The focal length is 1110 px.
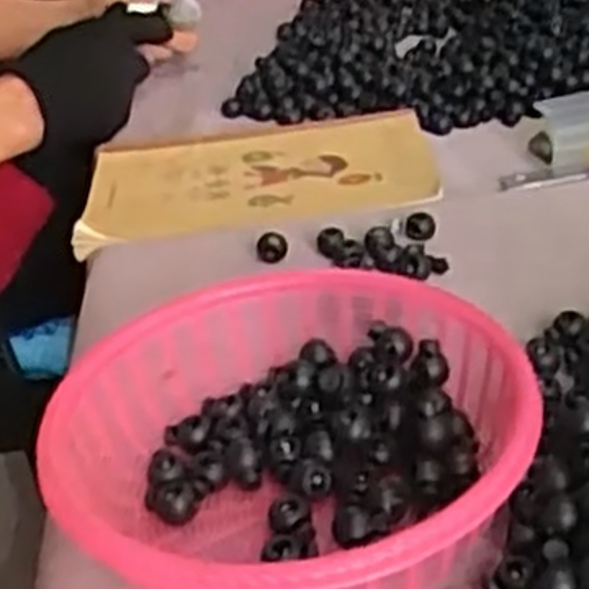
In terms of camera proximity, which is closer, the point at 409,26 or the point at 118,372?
the point at 118,372

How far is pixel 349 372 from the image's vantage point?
449 mm

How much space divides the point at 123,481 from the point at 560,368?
185mm

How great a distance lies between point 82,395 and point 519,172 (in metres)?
0.357

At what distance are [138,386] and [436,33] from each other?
563 millimetres

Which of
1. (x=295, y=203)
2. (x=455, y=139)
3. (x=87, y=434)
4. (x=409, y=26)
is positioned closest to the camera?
(x=87, y=434)

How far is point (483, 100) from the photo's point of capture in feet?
2.498

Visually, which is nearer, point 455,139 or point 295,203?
point 295,203

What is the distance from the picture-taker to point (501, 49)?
78.8cm

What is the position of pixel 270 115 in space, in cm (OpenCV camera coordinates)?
(-1.7, -12.9, 80.3)

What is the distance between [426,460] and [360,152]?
335mm

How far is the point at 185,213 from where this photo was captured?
0.669m

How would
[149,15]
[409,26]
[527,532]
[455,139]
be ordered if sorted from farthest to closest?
[409,26] → [149,15] → [455,139] → [527,532]

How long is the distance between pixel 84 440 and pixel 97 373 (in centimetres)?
2.5

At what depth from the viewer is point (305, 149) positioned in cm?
71.7

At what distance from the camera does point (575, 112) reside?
691 millimetres

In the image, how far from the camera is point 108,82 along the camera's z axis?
86.0 cm

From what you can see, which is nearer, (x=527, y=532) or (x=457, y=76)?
(x=527, y=532)

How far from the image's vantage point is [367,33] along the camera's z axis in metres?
0.893

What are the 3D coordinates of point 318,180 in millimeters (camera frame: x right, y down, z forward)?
(15, -69, 676)

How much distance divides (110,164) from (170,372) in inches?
12.14

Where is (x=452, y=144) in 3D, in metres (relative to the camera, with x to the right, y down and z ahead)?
(0.105, -0.100, 0.734)

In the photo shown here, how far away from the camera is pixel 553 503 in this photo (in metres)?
0.371
